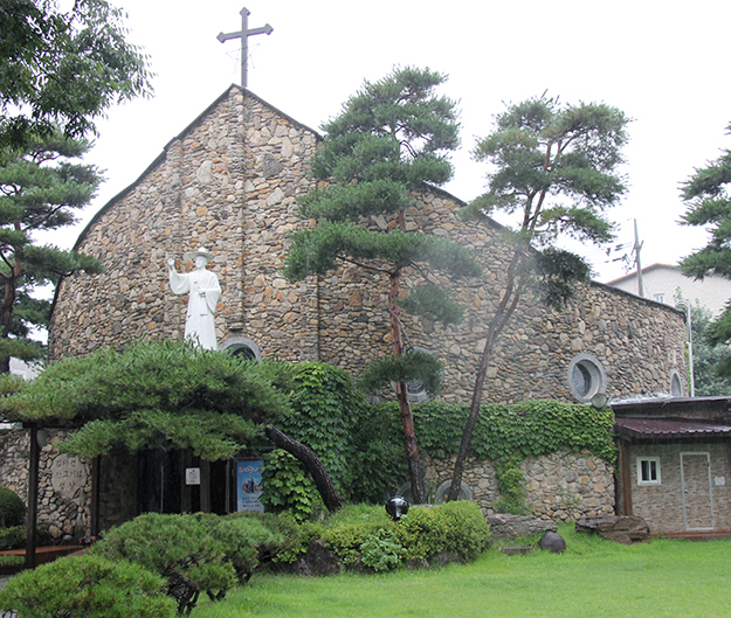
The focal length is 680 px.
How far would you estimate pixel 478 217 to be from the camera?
1487 cm

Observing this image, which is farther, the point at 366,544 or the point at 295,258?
the point at 295,258

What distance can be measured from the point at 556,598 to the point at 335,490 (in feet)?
14.3

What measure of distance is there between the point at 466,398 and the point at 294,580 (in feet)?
24.6

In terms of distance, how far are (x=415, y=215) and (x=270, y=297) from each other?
13.0 feet

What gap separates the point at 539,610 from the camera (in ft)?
23.8

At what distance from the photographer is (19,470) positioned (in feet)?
53.1

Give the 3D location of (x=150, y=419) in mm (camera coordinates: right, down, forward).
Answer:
(-2541, 1312, 7984)

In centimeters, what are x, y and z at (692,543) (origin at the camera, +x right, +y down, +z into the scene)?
(635, 456, 1311)

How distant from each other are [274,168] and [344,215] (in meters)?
3.86

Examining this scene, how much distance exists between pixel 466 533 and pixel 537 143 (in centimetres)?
784

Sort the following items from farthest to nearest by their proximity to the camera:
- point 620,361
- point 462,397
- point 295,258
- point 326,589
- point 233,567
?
point 620,361 > point 462,397 > point 295,258 > point 326,589 > point 233,567

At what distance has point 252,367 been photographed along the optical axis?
9.42m

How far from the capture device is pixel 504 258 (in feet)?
54.7

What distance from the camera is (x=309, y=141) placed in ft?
53.4

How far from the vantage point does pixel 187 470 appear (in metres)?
10.1

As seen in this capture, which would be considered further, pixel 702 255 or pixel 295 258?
pixel 702 255

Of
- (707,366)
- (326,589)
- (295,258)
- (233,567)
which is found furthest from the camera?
(707,366)

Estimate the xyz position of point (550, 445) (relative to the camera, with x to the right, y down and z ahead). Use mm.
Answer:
(3839, 2843, 14047)

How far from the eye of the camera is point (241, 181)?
1641 cm

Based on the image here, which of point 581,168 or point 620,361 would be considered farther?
point 620,361

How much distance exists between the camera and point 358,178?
46.5 feet

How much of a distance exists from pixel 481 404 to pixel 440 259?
366cm
